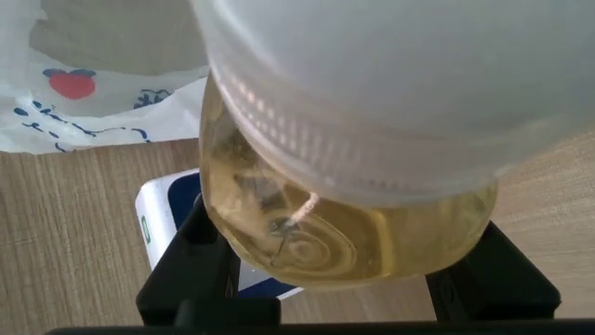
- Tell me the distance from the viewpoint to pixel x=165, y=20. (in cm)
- 25.8 cm, roughly.
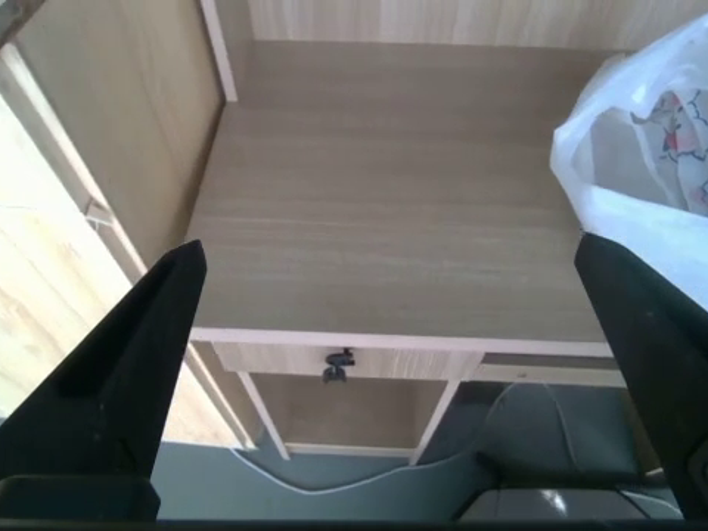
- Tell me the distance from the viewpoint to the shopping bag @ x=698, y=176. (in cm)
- 55.6 cm, roughly.
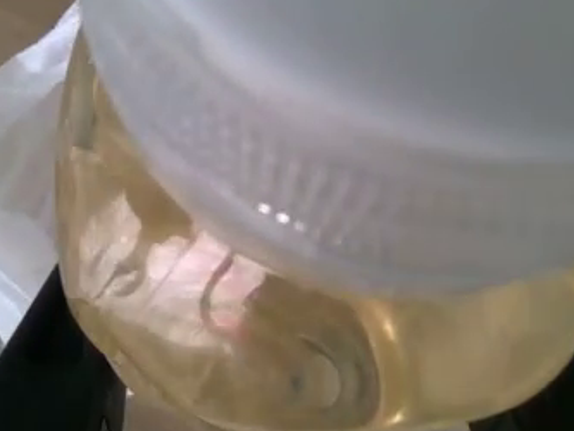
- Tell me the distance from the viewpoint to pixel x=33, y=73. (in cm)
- 40.5 cm, roughly.
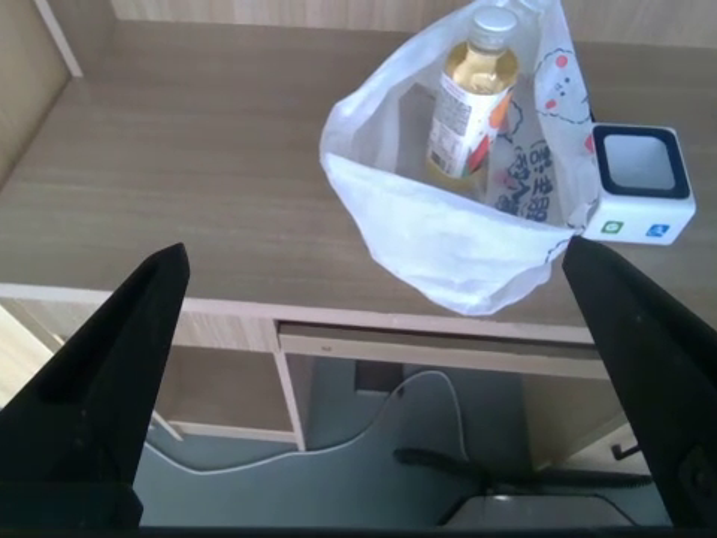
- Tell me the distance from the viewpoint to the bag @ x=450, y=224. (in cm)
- 41.2 cm, roughly.
